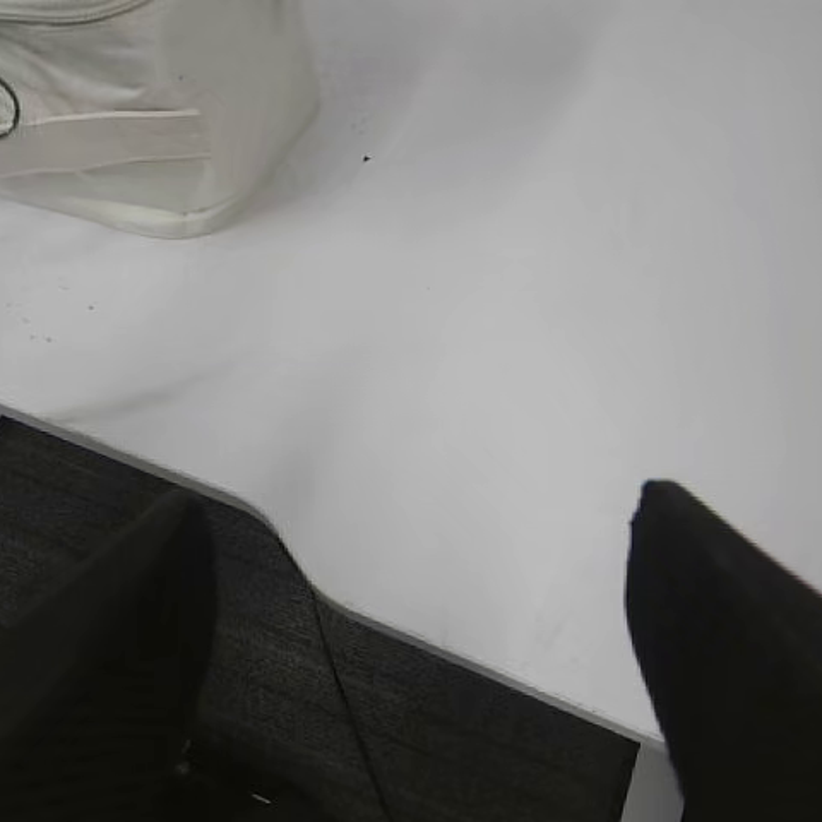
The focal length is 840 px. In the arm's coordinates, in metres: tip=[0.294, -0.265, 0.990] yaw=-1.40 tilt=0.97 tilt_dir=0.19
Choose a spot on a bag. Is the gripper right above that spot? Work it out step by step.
Bag: pixel (139, 120)
Spot straight below the gripper: (429, 751)
Offset right in the image ≈ -0.113 m
Offset up in the image ≈ 0.227 m
Image right, in the arm's axes = (cos(yaw), sin(yaw)) = (cos(-1.40), sin(-1.40)) = (0.170, -0.985)
Image up, in the arm's axes = (-sin(yaw), cos(yaw)) = (0.985, 0.170)
Move = offset right × image right + offset up × image up = -0.113 × (0.170, -0.985) + 0.227 × (0.985, 0.170) = (0.204, 0.150) m
Target = tip + move = (0.294, -0.265) + (0.204, 0.150) = (0.498, -0.115) m
Distance to move = √(0.204² + 0.150²) = 0.253 m
Lined up (within 0.02 m)? 0.253 ≥ 0.02, so no
